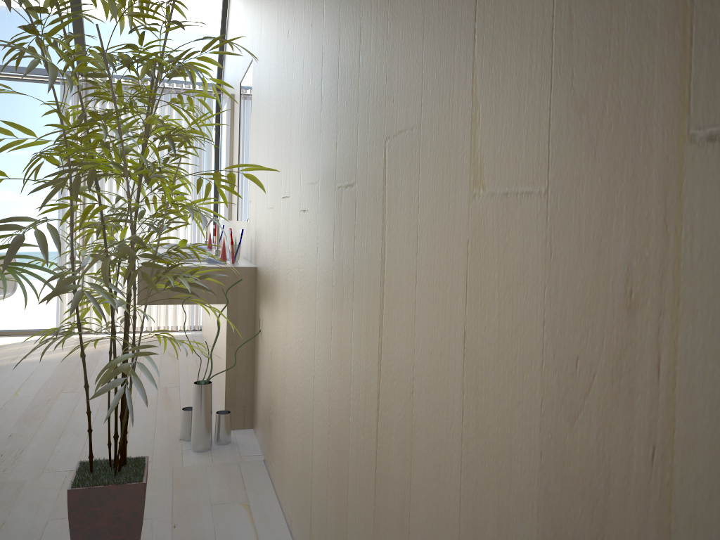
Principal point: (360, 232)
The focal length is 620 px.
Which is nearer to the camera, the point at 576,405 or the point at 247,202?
the point at 576,405

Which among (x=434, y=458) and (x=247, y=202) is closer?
(x=434, y=458)

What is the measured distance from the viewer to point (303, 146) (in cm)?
194

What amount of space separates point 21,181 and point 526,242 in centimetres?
1557

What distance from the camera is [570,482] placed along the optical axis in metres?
0.62

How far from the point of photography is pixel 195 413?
8.72 feet

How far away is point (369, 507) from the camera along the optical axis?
1238 millimetres

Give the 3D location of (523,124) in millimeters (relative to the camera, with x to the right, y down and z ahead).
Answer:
(189, -125, 719)

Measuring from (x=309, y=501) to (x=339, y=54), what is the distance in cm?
122

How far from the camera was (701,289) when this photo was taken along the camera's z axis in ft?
1.55

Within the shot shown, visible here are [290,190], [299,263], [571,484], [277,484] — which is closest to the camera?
[571,484]

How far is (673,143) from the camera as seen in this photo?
1.65ft

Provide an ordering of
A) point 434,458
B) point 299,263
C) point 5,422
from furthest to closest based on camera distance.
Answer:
point 5,422
point 299,263
point 434,458

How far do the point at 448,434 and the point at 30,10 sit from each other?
142cm

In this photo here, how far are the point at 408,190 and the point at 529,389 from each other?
459 mm

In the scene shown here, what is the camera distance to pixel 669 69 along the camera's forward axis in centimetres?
51

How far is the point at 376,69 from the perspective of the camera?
1.25 m

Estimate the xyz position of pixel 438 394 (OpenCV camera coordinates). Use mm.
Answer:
(117, 242, 931)

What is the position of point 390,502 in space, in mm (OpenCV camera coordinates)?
(55, 486, 1121)

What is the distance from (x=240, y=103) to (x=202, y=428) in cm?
207

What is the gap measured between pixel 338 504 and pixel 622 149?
118 centimetres

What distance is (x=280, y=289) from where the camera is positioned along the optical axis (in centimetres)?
230

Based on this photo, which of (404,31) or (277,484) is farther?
(277,484)
